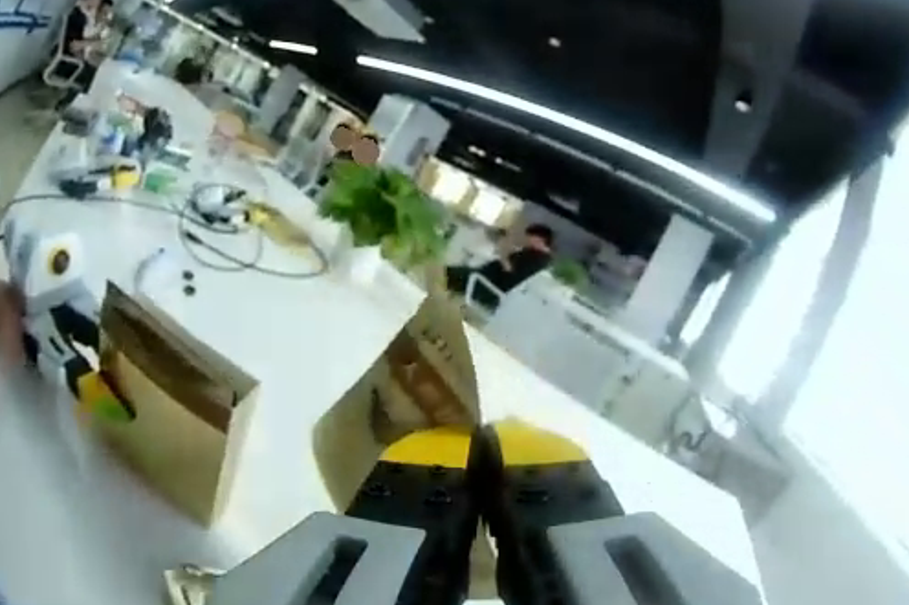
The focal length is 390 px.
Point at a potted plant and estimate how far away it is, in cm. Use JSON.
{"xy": [383, 211], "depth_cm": 91.2}
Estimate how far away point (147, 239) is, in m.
0.503
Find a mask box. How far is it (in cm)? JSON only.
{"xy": [176, 413], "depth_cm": 17.4}
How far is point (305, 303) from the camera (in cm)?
70.2
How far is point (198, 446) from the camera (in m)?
0.178
